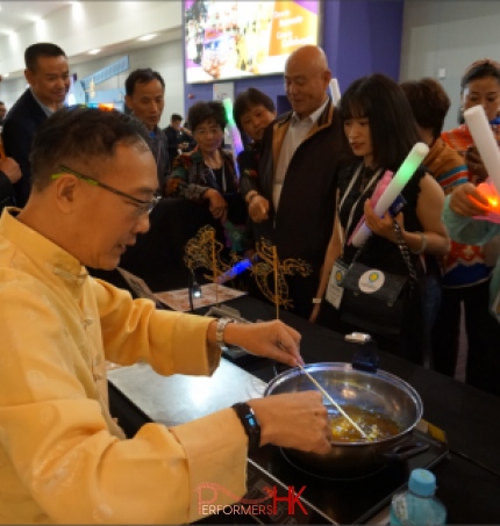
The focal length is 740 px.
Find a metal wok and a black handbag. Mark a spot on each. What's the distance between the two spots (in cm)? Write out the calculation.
Metal wok: at (363, 398), depth ≈ 144.0 cm
Black handbag: at (378, 294), depth ≈ 174.6 cm
Difference across the image ≈ 20.8 cm
Depth difference = 174.6 − 144.0 = 30.6 cm
Total distance = √(difference across the image² + depth difference²) = √(20.8² + 30.6²) = 37.0 cm
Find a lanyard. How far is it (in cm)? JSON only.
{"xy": [357, 200], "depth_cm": 192.8}
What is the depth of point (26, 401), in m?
1.050
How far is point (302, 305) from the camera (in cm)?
223.7
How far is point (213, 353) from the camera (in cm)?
144.1
